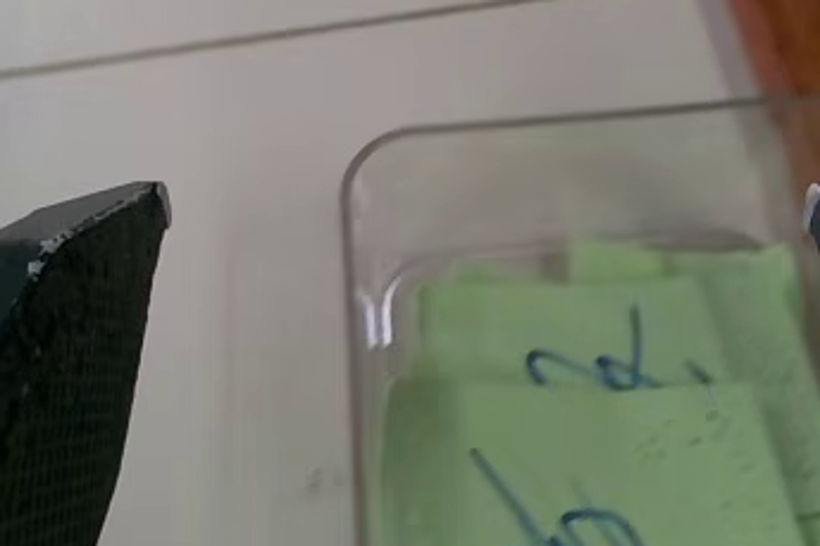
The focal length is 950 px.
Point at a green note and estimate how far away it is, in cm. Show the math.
Position in the image: (651, 487)
Endpoints: (382, 542), (794, 524)
Apparent size = √((794 − 382)² + (542 − 524)²) = 412 px
Physical size ≈ 7.7 cm
Depth = focal length × physical size ÷ apparent size = 950 × 7.7 ÷ 412 = 17.8 cm
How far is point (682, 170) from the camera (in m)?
0.230
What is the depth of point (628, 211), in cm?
22.4
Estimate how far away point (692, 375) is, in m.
0.191
